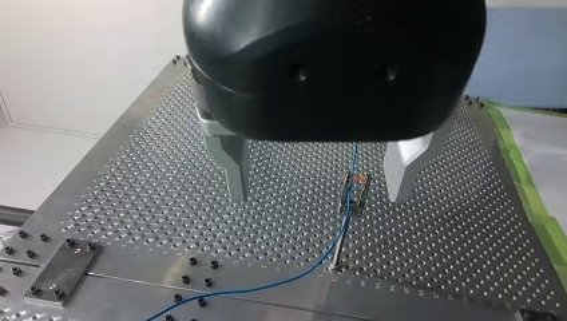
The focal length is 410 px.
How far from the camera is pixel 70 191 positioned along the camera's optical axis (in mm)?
649

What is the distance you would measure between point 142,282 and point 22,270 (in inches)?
6.09

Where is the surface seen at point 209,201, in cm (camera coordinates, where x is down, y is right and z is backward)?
(4.6, -12.9, -66.3)

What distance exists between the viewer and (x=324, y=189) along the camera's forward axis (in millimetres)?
716

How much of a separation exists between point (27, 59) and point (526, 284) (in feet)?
6.231

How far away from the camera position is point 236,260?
573 millimetres

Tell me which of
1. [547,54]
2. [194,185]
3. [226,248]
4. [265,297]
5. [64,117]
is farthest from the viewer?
[64,117]

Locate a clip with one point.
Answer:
(353, 194)

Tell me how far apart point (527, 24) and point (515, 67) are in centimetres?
11.9

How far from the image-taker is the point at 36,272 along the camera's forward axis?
52.6 cm

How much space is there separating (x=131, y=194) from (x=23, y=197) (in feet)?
3.975

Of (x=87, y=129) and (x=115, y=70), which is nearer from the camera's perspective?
(x=115, y=70)

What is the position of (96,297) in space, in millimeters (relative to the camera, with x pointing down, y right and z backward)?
(154, -237, -506)

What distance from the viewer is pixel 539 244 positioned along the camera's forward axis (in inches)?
25.89

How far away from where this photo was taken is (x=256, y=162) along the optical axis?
2.489 ft

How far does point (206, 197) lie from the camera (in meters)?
0.670

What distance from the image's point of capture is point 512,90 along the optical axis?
3.507 ft

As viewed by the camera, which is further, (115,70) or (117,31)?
(115,70)
